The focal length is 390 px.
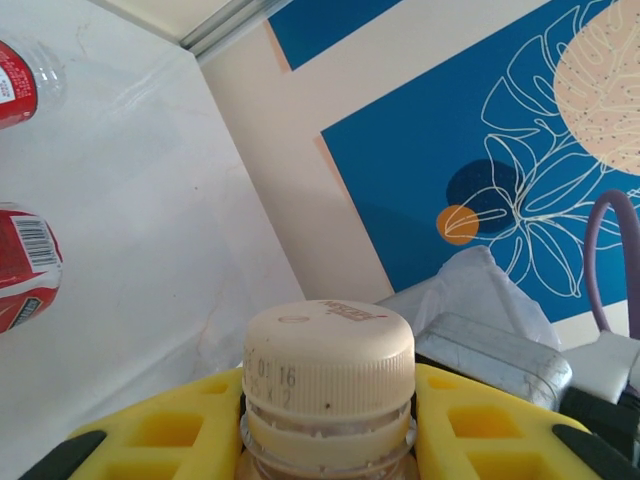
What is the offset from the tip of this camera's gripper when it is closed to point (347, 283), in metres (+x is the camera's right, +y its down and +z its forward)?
(0.044, 0.039, 0.568)

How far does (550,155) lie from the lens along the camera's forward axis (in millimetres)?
545

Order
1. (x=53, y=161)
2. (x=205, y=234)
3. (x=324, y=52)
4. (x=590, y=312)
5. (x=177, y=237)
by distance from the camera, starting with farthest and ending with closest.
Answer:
(x=324, y=52) > (x=590, y=312) > (x=205, y=234) > (x=177, y=237) > (x=53, y=161)

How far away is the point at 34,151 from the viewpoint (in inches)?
12.31

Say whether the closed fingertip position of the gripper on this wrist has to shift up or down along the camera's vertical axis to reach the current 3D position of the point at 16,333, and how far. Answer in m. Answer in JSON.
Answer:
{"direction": "down", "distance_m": 0.025}

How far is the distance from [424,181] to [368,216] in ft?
0.337

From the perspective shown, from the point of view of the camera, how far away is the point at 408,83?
0.590 m

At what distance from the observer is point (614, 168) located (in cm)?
52.4

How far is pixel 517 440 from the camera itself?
5.9 cm

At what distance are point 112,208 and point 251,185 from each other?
28.9 cm

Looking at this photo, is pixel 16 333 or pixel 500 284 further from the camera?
pixel 500 284

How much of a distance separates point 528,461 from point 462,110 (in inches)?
23.12

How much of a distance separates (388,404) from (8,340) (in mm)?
276

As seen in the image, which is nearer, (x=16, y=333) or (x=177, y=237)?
(x=16, y=333)

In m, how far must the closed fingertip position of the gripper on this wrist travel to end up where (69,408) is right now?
0.248

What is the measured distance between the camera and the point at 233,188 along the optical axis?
575mm

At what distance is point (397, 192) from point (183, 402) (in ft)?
1.881

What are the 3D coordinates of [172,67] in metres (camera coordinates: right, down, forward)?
(-0.213, -0.247, 0.561)

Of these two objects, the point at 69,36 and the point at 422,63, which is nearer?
the point at 69,36

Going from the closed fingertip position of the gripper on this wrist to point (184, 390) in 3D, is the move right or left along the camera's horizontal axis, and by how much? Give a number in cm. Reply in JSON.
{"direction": "left", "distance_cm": 2.9}

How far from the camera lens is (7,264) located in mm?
199

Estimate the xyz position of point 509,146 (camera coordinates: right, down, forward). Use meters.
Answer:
(0.270, -0.133, 0.560)

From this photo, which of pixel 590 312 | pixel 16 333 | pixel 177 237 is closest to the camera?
pixel 16 333

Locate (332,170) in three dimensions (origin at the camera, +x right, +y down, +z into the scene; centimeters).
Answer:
(1.9, -11.3, 64.5)

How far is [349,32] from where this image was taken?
60.6 cm

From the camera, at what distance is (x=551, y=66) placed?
531 mm

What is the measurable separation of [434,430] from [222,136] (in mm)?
605
